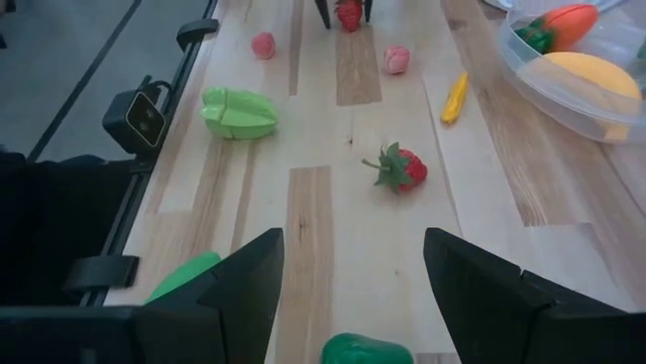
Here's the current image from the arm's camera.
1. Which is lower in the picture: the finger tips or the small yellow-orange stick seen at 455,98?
The finger tips are lower in the picture.
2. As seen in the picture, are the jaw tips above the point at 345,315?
Yes.
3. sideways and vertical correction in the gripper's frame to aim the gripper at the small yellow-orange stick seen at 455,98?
Move the gripper 0.112 m to the right and 0.025 m up.
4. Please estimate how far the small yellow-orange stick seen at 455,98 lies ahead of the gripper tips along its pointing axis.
0.216 m in the pointing direction.
